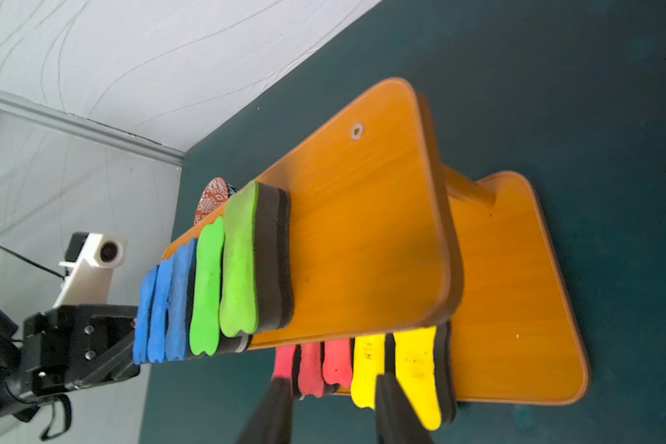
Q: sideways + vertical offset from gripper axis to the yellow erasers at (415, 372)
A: Right: 0.060 metres, down: 0.100 metres
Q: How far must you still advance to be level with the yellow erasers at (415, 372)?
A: 0.093 metres
